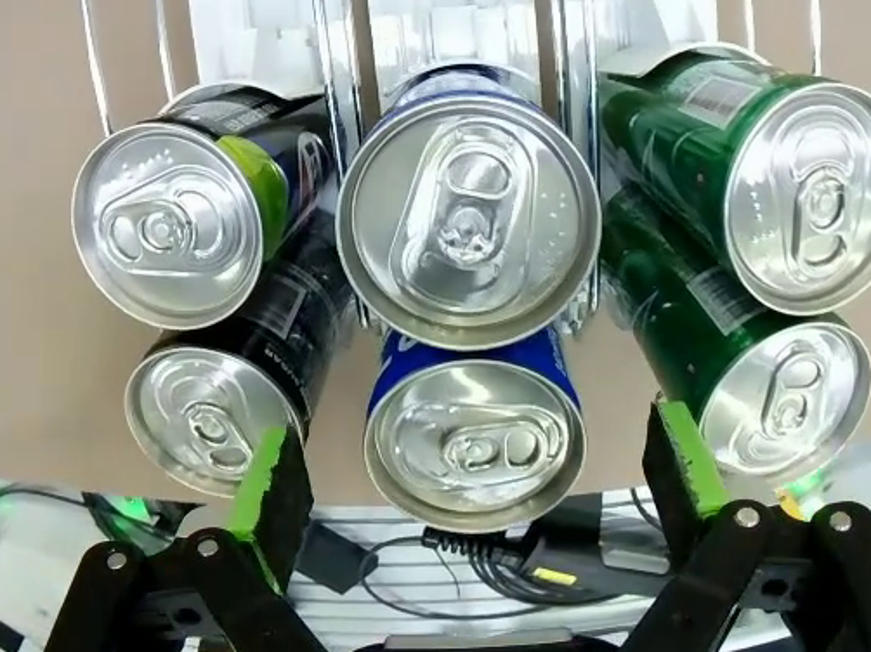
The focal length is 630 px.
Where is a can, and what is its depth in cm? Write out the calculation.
Position in the image: (472, 437)
Opposite edges: (364, 433), (583, 428)
Size in the image = sqrt((583 - 364)^2 + (433 - 428)^2) = 219 px
True size ≈ 5.0 cm
Depth = focal length * true size / size in the image = 630 * 5.0 / 219 = 14.4 cm
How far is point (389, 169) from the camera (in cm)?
11.9
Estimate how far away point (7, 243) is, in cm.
28.1
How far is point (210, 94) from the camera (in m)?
0.176
